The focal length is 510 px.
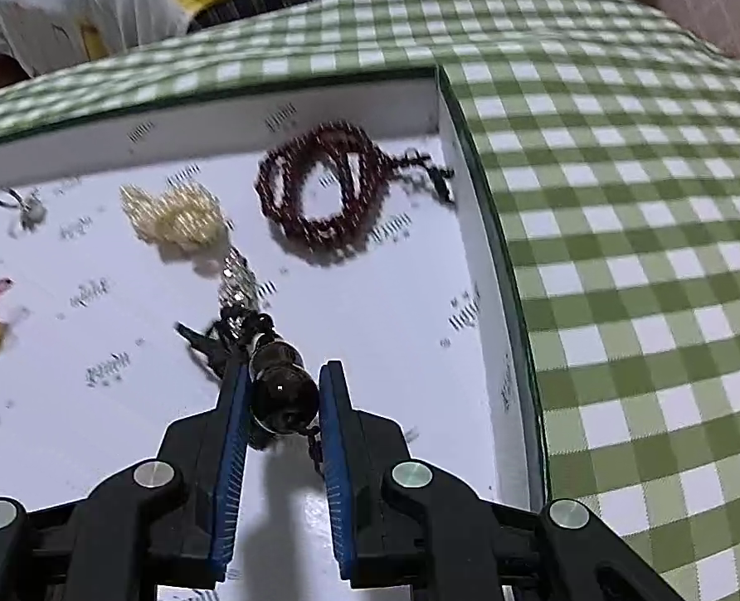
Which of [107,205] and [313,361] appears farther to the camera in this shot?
[107,205]

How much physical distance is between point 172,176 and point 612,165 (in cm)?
21.5

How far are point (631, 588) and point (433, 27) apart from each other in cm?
39.4

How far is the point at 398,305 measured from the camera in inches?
6.94

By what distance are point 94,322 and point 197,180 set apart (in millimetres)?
88

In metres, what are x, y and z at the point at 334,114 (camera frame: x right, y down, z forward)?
(-0.015, -0.086, 0.228)

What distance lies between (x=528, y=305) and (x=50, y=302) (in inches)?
7.54

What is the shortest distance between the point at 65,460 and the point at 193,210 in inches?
4.10

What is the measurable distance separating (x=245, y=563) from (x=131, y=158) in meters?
0.209

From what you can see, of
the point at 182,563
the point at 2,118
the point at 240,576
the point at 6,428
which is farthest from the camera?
the point at 2,118

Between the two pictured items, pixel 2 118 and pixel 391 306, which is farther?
pixel 2 118

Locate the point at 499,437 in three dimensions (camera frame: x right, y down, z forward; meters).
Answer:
(0.037, 0.039, 0.139)

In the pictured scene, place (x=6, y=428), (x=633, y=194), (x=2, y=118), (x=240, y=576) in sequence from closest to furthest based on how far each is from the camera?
1. (x=240, y=576)
2. (x=6, y=428)
3. (x=633, y=194)
4. (x=2, y=118)

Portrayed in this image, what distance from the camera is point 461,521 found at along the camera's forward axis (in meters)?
0.072

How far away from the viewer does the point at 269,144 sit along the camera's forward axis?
0.238 meters

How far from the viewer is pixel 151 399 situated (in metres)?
0.159

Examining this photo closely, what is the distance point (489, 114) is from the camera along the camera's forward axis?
0.249 meters

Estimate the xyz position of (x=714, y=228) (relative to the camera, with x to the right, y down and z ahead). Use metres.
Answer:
(0.156, -0.027, 0.190)

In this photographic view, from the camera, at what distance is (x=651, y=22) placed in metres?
0.363

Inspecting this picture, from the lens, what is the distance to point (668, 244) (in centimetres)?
18.6

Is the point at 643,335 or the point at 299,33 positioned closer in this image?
the point at 643,335

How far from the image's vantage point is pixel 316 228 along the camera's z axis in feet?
0.626

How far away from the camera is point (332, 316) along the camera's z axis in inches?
6.94
